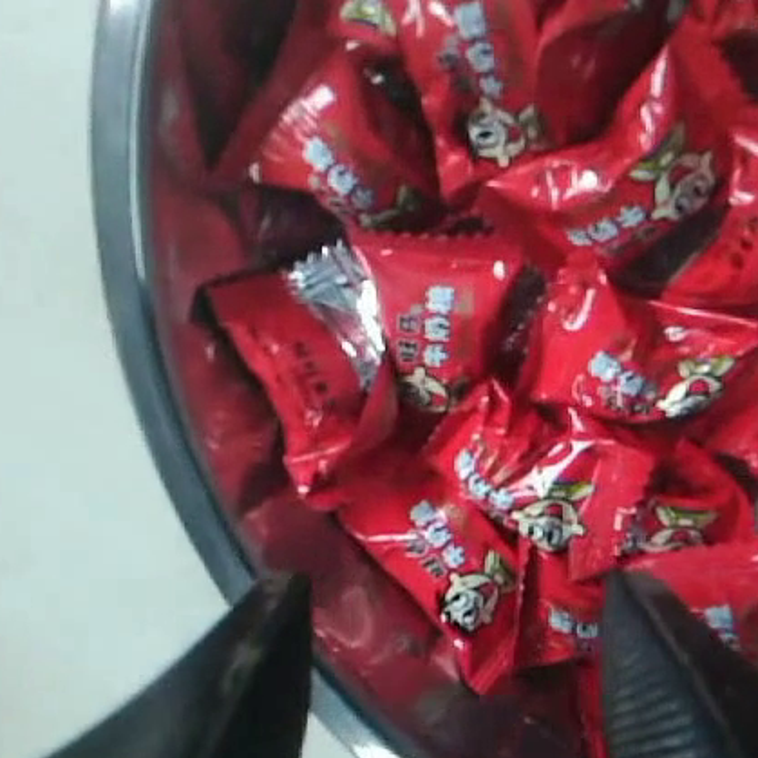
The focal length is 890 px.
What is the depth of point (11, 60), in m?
0.17
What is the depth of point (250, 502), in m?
0.15
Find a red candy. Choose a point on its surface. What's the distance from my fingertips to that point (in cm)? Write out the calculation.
Where the fingertips would meet: at (458, 632), depth ~ 12.0 cm
Red candy: at (435, 543), depth ~ 16.1 cm
Forward = object depth - fingertip depth = 16.1 - 12.0 = 4.1 cm
Right of the fingertips ~ -0.4 cm
Down from the fingertips ~ -0.5 cm
Total distance = sqrt(forward**2 + right**2 + down**2) = sqrt(4.1**2 + (-0.4)**2 + (-0.5)**2) = 4.1 cm
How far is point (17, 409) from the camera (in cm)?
20.1
